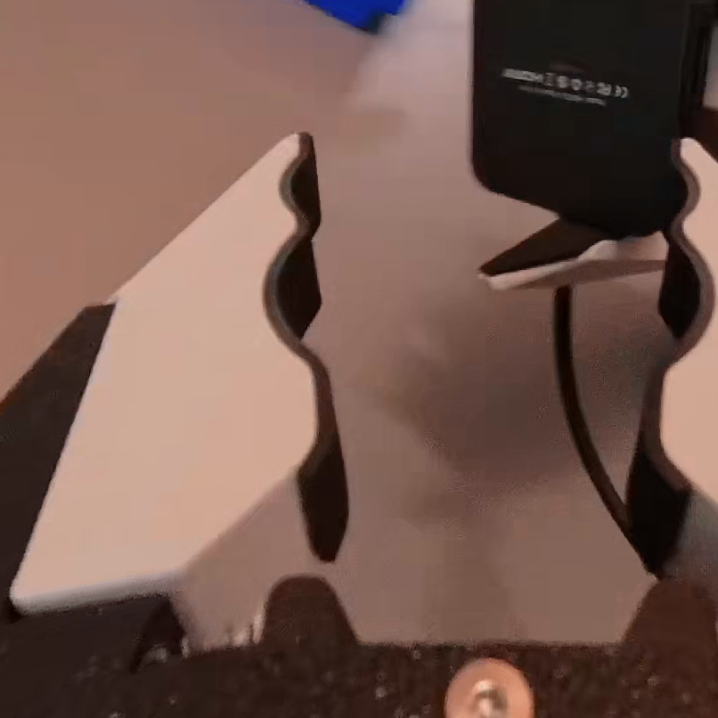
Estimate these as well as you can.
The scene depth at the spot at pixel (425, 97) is 45.3 cm.
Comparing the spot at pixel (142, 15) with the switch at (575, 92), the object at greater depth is the spot at pixel (142, 15).
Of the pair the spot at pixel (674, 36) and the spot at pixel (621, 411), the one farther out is the spot at pixel (621, 411).
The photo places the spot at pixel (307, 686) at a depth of 5.8 cm.
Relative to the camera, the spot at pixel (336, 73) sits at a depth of 42.7 cm.
